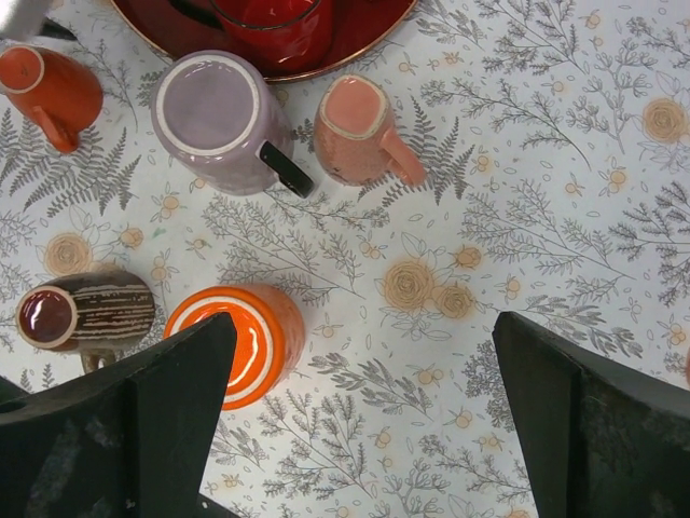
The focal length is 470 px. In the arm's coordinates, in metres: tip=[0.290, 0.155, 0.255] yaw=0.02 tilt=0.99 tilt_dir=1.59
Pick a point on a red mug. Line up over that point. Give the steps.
Red mug: pixel (280, 29)
Going straight down, the gripper lands at: (369, 318)
Error right in the picture ≈ -0.060 m
Error up in the picture ≈ 0.199 m
Picture right, in the arm's axes = (cos(yaw), sin(yaw)) = (cos(0.02), sin(0.02)) = (1.000, 0.020)
Picture up, in the arm's axes = (-sin(yaw), cos(yaw)) = (-0.020, 1.000)
Move = error right · picture right + error up · picture up = -0.060 · (1.000, 0.020) + 0.199 · (-0.020, 1.000) = (-0.064, 0.198) m
Target = tip + move = (0.290, 0.155) + (-0.064, 0.198) = (0.226, 0.353) m
Distance to move = √((-0.064)² + 0.198²) = 0.208 m
Lined up before the move (within 0.02 m)? 0.208 ≥ 0.02, so no
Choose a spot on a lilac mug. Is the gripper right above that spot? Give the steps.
Lilac mug: pixel (220, 124)
Going straight down, the gripper lands at: (369, 318)
Error right in the picture ≈ -0.099 m
Error up in the picture ≈ 0.131 m
Picture right, in the arm's axes = (cos(yaw), sin(yaw)) = (cos(0.02), sin(0.02)) = (1.000, 0.020)
Picture up, in the arm's axes = (-sin(yaw), cos(yaw)) = (-0.020, 1.000)
Move = error right · picture right + error up · picture up = -0.099 · (1.000, 0.020) + 0.131 · (-0.020, 1.000) = (-0.102, 0.129) m
Target = tip + move = (0.290, 0.155) + (-0.102, 0.129) = (0.188, 0.284) m
Distance to move = √((-0.102)² + 0.129²) = 0.164 m
Lined up (within 0.02 m)? 0.164 ≥ 0.02, so no
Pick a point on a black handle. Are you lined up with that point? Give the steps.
Black handle: pixel (293, 178)
Going straight down, the gripper lands at: (369, 318)
Error right in the picture ≈ -0.055 m
Error up in the picture ≈ 0.104 m
Picture right, in the arm's axes = (cos(yaw), sin(yaw)) = (cos(0.02), sin(0.02)) = (1.000, 0.020)
Picture up, in the arm's axes = (-sin(yaw), cos(yaw)) = (-0.020, 1.000)
Move = error right · picture right + error up · picture up = -0.055 · (1.000, 0.020) + 0.104 · (-0.020, 1.000) = (-0.057, 0.103) m
Target = tip + move = (0.290, 0.155) + (-0.057, 0.103) = (0.233, 0.258) m
Distance to move = √((-0.057)² + 0.103²) = 0.118 m
Lined up (within 0.02 m)? 0.118 ≥ 0.02, so no
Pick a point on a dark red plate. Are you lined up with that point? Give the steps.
Dark red plate: pixel (169, 22)
Going straight down, the gripper lands at: (369, 318)
Error right in the picture ≈ -0.168 m
Error up in the picture ≈ 0.250 m
Picture right, in the arm's axes = (cos(yaw), sin(yaw)) = (cos(0.02), sin(0.02)) = (1.000, 0.020)
Picture up, in the arm's axes = (-sin(yaw), cos(yaw)) = (-0.020, 1.000)
Move = error right · picture right + error up · picture up = -0.168 · (1.000, 0.020) + 0.250 · (-0.020, 1.000) = (-0.173, 0.247) m
Target = tip + move = (0.290, 0.155) + (-0.173, 0.247) = (0.117, 0.402) m
Distance to move = √((-0.173)² + 0.247²) = 0.302 m
Lined up (within 0.02 m)? 0.302 ≥ 0.02, so no
